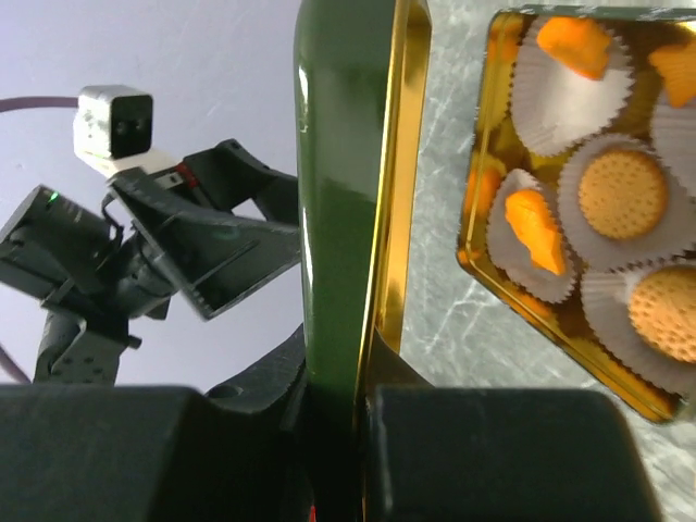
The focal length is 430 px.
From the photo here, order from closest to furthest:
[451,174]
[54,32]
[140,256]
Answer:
1. [140,256]
2. [451,174]
3. [54,32]

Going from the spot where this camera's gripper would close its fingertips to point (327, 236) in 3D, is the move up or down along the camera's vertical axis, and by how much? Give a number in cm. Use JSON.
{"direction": "up", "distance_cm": 2.2}

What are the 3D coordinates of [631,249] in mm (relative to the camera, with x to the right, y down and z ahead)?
(144, -5, 221)

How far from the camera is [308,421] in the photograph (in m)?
0.072

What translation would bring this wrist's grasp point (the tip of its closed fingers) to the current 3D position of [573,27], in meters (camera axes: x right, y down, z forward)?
(0.107, -0.126, 0.048)

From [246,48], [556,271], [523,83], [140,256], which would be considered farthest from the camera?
[246,48]

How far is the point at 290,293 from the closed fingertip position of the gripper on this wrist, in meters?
0.668

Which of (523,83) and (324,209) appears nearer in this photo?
(324,209)

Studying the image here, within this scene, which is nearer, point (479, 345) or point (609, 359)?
point (609, 359)

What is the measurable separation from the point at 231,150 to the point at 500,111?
205 millimetres

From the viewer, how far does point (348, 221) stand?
0.070 m

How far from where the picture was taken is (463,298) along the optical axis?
0.418m

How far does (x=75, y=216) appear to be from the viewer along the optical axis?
29.9 centimetres

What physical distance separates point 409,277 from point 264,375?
43.7cm

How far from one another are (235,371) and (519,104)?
74.0 centimetres

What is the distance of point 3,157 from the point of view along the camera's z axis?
51.9cm

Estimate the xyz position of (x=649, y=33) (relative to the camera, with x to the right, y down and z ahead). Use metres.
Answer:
(0.129, -0.099, 0.185)

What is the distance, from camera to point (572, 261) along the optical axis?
25.9 centimetres

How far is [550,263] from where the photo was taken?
0.282 metres

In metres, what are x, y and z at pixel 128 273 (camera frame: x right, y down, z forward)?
(-0.168, 0.011, 0.314)

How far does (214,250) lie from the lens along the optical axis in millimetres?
255

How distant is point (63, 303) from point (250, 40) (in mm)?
417

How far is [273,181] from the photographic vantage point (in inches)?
13.38

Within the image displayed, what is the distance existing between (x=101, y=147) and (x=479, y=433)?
0.312 m

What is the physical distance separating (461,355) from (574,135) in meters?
0.267

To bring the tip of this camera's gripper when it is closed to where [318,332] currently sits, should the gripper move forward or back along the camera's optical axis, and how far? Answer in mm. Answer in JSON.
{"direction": "back", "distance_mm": 73}

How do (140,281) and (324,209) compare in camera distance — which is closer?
(324,209)
